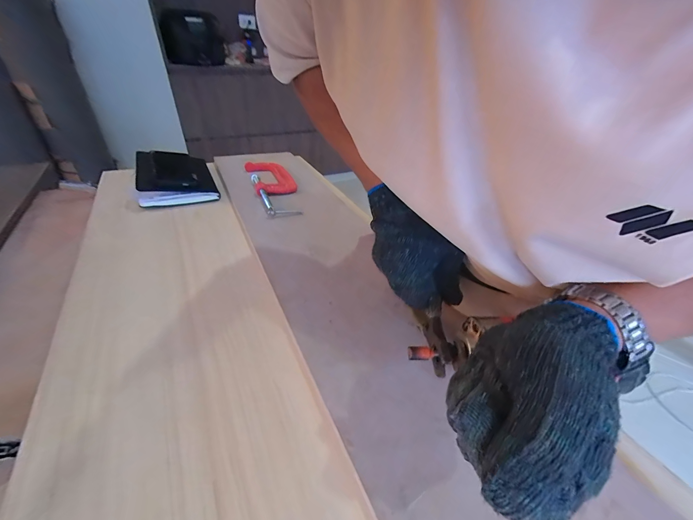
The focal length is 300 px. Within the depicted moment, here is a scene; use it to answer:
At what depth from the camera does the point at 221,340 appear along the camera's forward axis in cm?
34.7

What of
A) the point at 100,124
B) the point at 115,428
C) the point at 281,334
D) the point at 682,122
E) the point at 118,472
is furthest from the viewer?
the point at 100,124

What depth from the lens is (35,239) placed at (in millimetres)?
535

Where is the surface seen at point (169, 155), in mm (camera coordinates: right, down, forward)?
(-400, -237, 674)

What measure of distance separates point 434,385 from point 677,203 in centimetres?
23.4

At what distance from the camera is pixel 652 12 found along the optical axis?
11.4 centimetres

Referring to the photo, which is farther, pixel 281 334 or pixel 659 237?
pixel 281 334

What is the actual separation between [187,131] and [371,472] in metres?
2.136

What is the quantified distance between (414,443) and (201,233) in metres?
0.464

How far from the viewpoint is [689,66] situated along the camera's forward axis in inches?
4.38

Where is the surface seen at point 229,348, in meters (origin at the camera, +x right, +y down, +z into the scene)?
(-0.132, 0.100, 0.338)

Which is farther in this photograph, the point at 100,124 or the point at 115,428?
the point at 100,124

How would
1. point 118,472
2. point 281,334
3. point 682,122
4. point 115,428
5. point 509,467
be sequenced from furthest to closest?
1. point 281,334
2. point 115,428
3. point 118,472
4. point 509,467
5. point 682,122

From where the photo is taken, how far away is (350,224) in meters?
0.551

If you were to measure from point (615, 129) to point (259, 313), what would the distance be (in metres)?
0.360

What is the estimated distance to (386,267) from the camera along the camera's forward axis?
0.304 m

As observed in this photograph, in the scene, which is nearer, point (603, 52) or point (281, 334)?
point (603, 52)

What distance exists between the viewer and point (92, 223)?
1.656ft

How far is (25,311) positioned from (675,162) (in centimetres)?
67.2

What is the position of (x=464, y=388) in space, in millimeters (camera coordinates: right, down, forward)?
(79, 86, 200)

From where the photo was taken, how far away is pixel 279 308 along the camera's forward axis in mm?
378

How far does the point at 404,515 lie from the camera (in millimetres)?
221

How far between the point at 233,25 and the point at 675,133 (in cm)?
262.4
